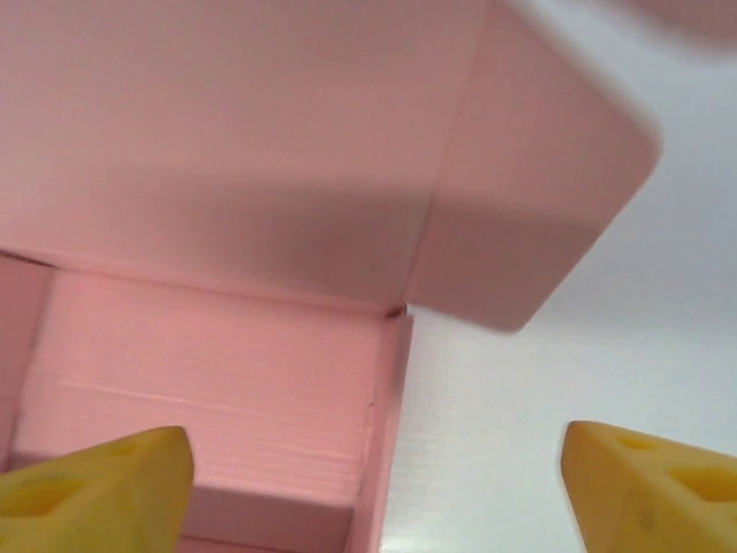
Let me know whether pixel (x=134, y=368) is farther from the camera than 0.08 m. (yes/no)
yes

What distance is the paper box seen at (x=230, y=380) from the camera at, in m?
approx. 0.178 m

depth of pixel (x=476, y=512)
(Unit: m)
approx. 0.177 m

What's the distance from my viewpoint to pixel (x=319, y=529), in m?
approx. 0.171 m

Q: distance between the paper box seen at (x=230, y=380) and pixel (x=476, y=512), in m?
approx. 0.110 m

